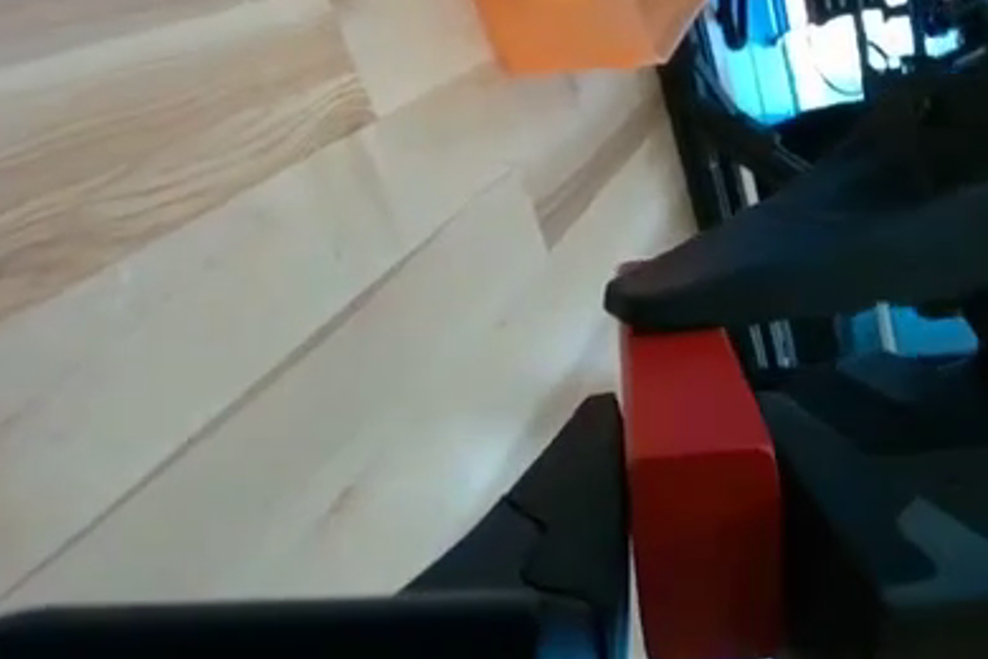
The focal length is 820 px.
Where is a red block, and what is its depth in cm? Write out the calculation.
Location: (703, 465)
Edges: (631, 500), (778, 488)
Size in pixels = sqrt((778 - 631)^2 + (500 - 488)^2) = 147 px
True size ≈ 1.4 cm
Depth = focal length * true size / size in pixels = 820 * 1.4 / 147 = 7.8 cm
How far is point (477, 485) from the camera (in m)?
0.30
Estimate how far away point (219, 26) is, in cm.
21.5
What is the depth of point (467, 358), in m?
0.30
